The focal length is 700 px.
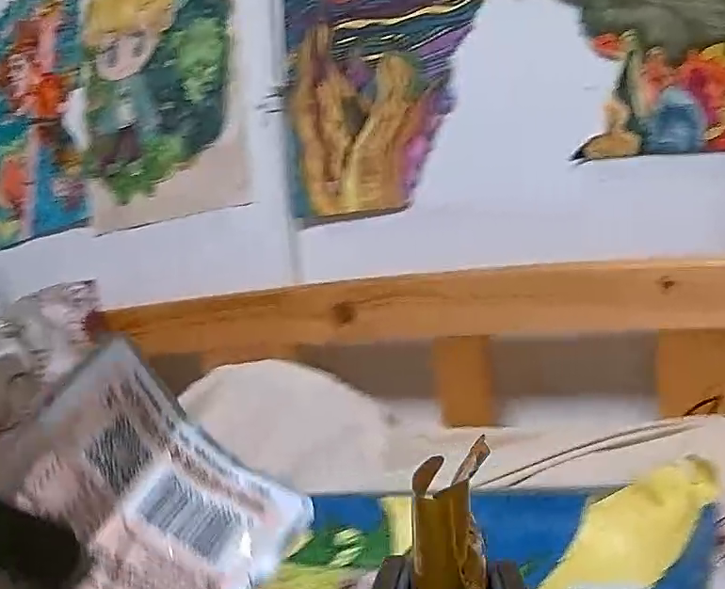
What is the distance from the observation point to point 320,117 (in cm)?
70.6

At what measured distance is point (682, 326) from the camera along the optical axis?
504 millimetres

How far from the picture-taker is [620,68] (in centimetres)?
56.8

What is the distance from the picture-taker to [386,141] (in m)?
0.677

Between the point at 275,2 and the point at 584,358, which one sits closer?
the point at 584,358

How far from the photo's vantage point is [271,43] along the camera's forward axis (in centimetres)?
72.4

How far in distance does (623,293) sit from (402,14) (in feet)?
1.134

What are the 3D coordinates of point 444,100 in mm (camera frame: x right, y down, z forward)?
(73, -185, 646)

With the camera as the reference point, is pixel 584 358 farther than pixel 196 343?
No

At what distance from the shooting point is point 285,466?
57.4 centimetres

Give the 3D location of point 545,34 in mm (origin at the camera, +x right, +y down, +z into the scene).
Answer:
(157, -241, 595)

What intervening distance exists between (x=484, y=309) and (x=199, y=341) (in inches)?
12.35

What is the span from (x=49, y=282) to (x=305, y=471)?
1.870 feet

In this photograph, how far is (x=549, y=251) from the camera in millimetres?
617

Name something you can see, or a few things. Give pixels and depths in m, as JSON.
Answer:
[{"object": "wall", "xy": [522, 112], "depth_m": 0.613}, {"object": "board", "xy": [585, 521], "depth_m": 0.418}]

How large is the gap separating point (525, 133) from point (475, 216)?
9.1 cm

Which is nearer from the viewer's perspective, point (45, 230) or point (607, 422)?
point (607, 422)

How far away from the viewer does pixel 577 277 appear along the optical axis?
0.539m
